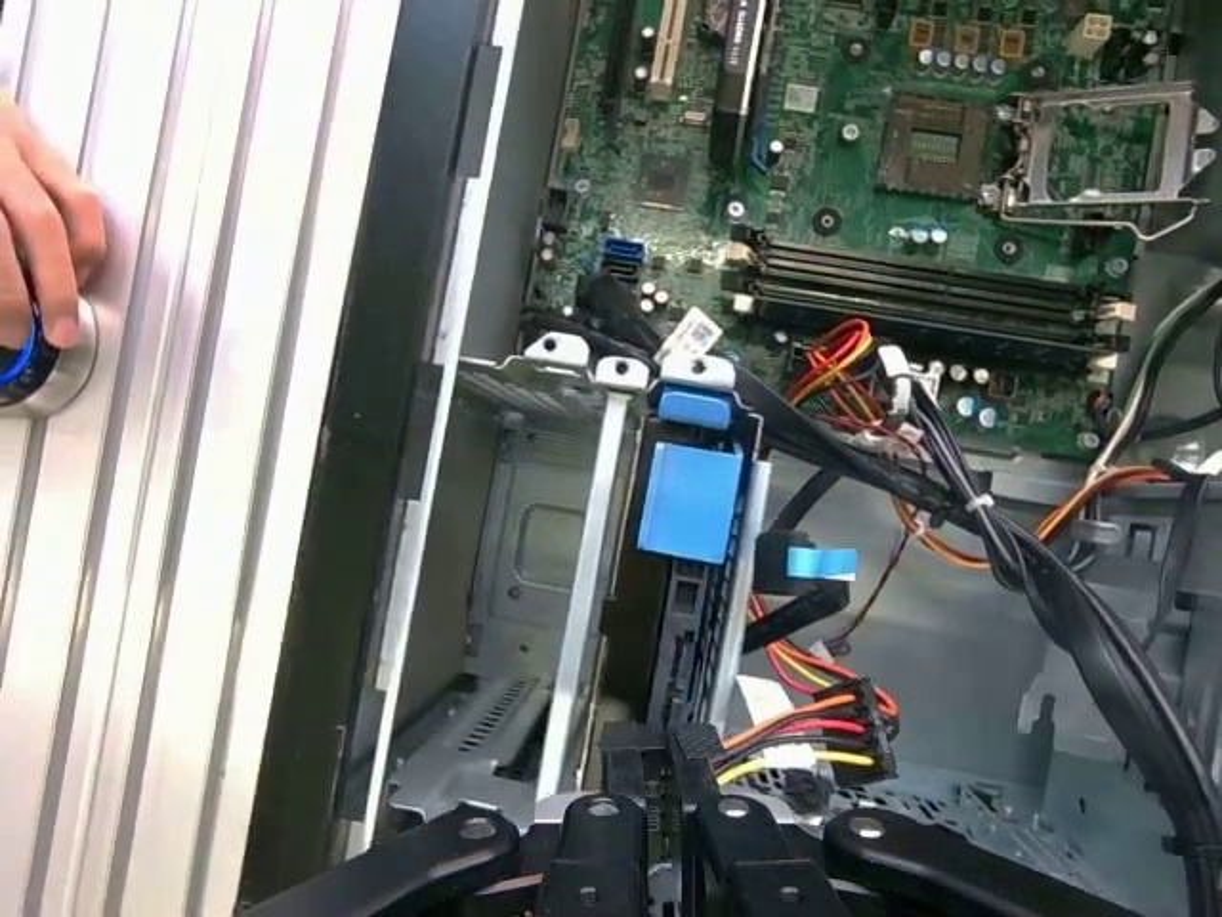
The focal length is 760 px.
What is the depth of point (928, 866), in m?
0.100
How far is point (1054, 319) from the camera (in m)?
0.302
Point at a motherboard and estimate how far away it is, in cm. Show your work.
Position in the image: (930, 170)
Edges: (562, 125), (1141, 238)
Size in pixels = sqrt((1141 - 562)^2 + (238 - 125)^2) = 590 px
True size ≈ 24.4 cm
Depth = focal length * true size / size in pixels = 760 * 24.4 / 590 = 31.4 cm
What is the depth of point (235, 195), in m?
0.361
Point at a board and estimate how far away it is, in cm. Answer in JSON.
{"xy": [642, 182], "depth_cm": 32.4}
